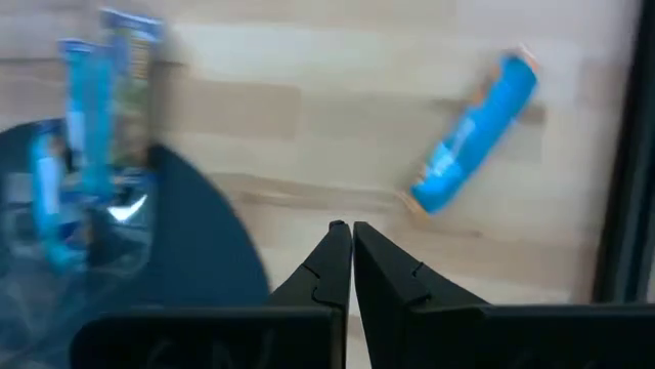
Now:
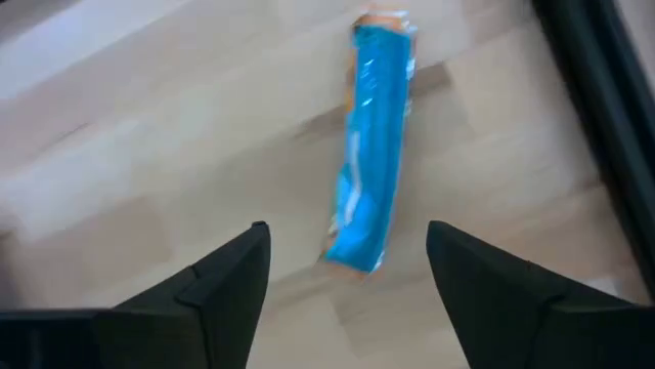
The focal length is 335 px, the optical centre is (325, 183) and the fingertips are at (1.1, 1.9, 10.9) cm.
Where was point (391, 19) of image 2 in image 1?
[530, 60]
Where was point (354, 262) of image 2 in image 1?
[424, 203]
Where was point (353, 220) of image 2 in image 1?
[442, 176]
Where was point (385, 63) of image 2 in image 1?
[514, 87]
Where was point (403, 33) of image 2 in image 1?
[536, 74]
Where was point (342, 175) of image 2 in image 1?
[442, 143]
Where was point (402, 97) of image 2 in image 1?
[513, 116]
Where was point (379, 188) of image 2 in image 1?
[468, 164]
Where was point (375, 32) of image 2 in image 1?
[521, 64]
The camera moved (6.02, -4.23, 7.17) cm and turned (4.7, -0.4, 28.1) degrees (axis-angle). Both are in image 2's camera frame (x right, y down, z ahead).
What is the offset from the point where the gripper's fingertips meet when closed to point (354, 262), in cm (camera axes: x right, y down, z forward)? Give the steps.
Same point in image 1: (424, 203)
Lens distortion: small
Without the rotation = (424, 203) rotated by (-4.7, 0.4, -28.1) degrees = (431, 180)
Disparity in y = 180 − 262 = -82 px
Pixels from centre = 180 − 183 = -3 px
Depth = (focal length × move down − pixels from centre × move ahead) / disparity = (335 × (-4.23) − (-3) × 7.17) / (-82) = (-1417.05 − (-21.51)) / (-82) = -1395.54 / (-82) = 17.0 cm
Right of the camera = (x − centre x) × depth / focal length = (354 − 325) × 17.0 / 335 = 1.5 cm
Down from the camera = (y − centre y) × depth / focal length = (262 − 183) × 17.0 / 335 = 4.0 cm
From the fingertips = (right, down, depth) − fingertips = (1.5, 4.0, 17.0) − (1.1, 1.9, 10.9) = (0.4, 2.1, 6.1) cm
Between the fingers? no
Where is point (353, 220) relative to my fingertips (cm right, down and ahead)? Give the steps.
Same point in image 1: (442, 176)
Lens distortion: small
Without the rotation = (442, 176) rotated by (-4.7, 0.4, -28.1) degrees = (433, 148)
Disparity in x = 433 − 353 = 80 px
Pixels from centre = 433 − 325 = 108 px
Depth = (focal length × move right − pixels from centre × move ahead) / disparity = (335 × 6.02 − 108 × 7.17) / 80 = (2016.7 − 774.36) / 80 = 1242.34 / 80 = 15.5 cm
Right of the camera = (x − centre x) × depth / focal length = (353 − 325) × 15.5 / 335 = 1.3 cm
Down from the camera = (y − centre y) × depth / focal length = (220 − 183) × 15.5 / 335 = 1.7 cm
From the fingertips = (right, down, depth) − fingertips = (1.3, 1.7, 15.5) − (1.1, 1.9, 10.9) = (0.2, -0.2, 4.6) cm
Between the fingers? no
